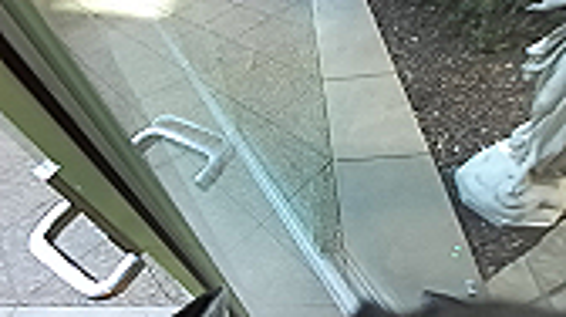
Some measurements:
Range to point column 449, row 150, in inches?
57.0 in.

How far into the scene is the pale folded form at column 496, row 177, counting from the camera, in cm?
114.0 cm.

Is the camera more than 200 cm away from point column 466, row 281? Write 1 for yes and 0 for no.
0

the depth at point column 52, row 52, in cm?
23.6 cm.

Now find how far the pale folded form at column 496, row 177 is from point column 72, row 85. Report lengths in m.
1.330 m.

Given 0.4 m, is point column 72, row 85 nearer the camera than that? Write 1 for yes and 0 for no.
1

